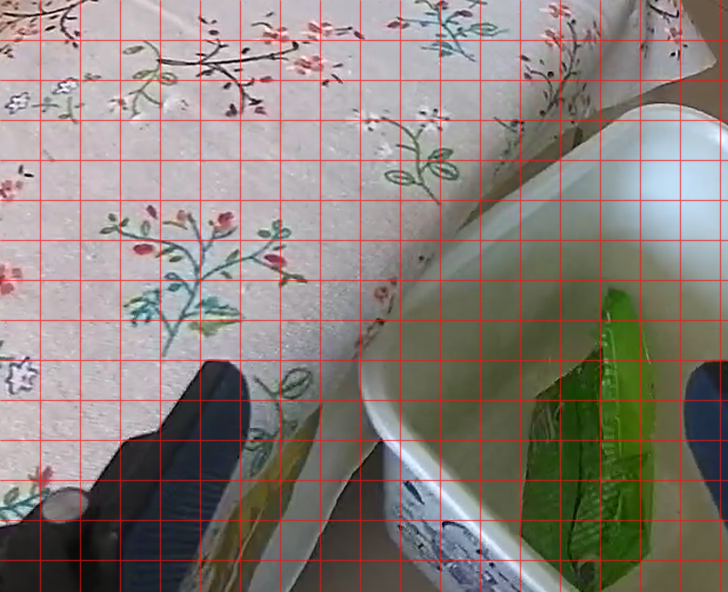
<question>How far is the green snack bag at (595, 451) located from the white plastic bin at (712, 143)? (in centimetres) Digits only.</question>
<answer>20</answer>
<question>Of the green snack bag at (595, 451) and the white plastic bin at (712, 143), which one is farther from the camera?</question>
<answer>green snack bag</answer>
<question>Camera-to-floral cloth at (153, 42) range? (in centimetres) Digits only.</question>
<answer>21</answer>
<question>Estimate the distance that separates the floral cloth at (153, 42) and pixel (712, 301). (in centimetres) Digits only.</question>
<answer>31</answer>
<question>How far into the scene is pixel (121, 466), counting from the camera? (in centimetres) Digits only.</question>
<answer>9</answer>
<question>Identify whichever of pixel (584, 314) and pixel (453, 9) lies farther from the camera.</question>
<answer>pixel (584, 314)</answer>
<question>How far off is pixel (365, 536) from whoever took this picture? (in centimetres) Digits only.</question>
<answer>43</answer>
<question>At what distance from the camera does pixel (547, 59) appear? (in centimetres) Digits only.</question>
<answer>22</answer>
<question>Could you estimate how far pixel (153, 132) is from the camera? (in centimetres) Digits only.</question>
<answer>19</answer>
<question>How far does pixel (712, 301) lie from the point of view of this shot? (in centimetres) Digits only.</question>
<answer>33</answer>
